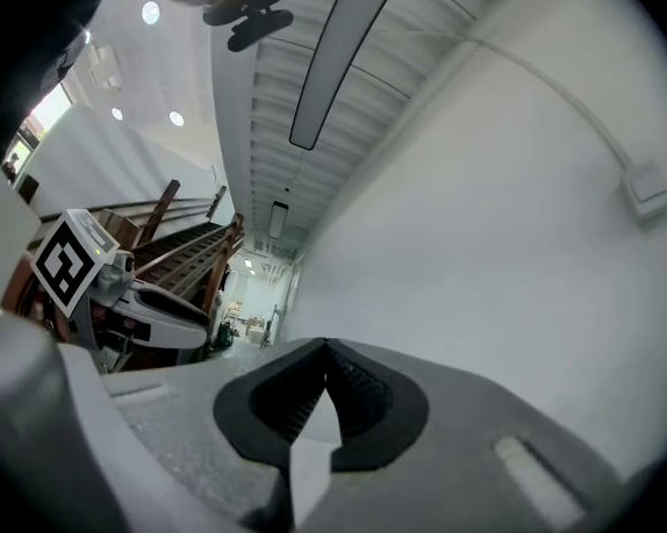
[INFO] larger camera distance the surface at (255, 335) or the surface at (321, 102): surface at (255, 335)
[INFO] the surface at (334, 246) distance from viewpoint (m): 1.61
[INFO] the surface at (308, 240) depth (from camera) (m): 3.04
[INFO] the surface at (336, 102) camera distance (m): 0.99
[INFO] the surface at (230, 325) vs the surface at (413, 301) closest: surface at (413, 301)
